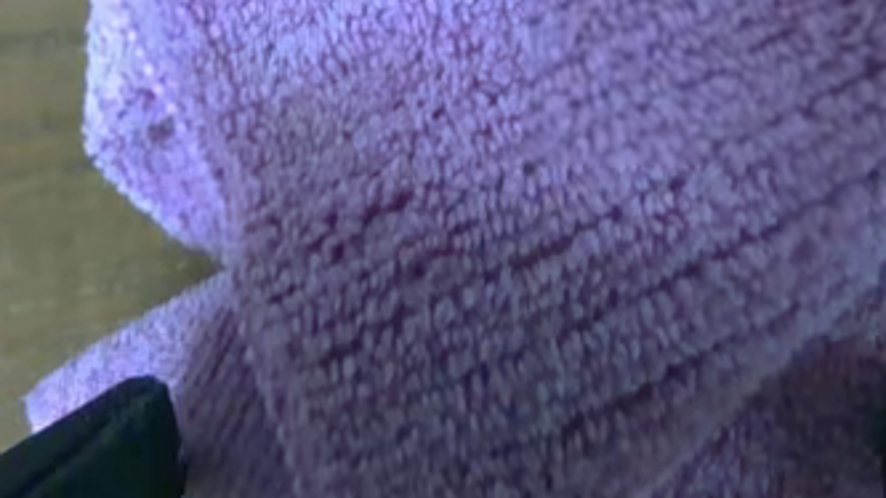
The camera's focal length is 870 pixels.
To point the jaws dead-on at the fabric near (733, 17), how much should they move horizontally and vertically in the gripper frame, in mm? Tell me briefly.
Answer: Go 24 mm to the right and 42 mm up.
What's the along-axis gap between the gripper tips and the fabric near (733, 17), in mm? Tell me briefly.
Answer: I'd say 22 mm.
